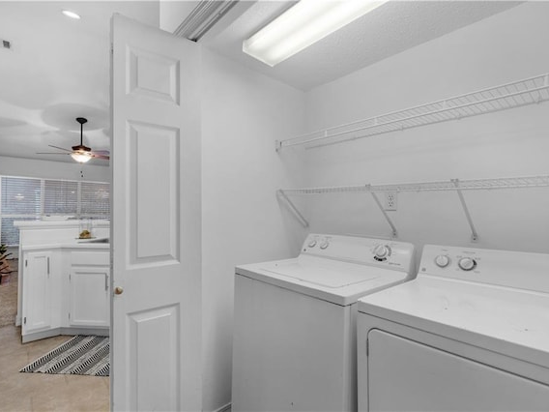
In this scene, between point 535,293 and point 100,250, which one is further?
point 100,250

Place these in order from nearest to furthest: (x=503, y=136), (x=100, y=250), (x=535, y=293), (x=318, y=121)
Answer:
(x=535, y=293) → (x=503, y=136) → (x=318, y=121) → (x=100, y=250)

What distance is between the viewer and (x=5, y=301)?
140 inches

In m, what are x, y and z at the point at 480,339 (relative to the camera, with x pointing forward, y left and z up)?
(0.83, -0.57, -0.37)

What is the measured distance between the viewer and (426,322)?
0.93 metres

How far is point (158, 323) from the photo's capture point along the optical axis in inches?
56.3

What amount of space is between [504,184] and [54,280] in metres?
3.49

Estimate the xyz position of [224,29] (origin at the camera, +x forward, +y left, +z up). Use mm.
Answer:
(1455, 252, 886)

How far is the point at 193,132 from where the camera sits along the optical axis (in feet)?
5.12

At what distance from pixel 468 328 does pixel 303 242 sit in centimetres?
148

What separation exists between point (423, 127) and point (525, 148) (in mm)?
476

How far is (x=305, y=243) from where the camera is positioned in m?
2.03

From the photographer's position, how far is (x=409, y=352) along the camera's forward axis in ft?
3.14

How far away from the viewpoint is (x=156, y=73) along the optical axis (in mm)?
1429

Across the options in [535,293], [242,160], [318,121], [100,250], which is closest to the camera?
[535,293]

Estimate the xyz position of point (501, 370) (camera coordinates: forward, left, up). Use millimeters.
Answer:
(804, -607, -442)

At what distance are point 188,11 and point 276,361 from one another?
1787 mm

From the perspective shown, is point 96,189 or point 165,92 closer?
point 165,92

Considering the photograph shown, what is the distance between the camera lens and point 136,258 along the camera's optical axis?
1355 mm

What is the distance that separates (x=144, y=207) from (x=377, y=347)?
1.15 m

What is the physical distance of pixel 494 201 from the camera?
148 centimetres

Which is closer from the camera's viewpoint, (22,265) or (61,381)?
(61,381)

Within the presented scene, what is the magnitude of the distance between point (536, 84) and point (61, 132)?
6706 millimetres
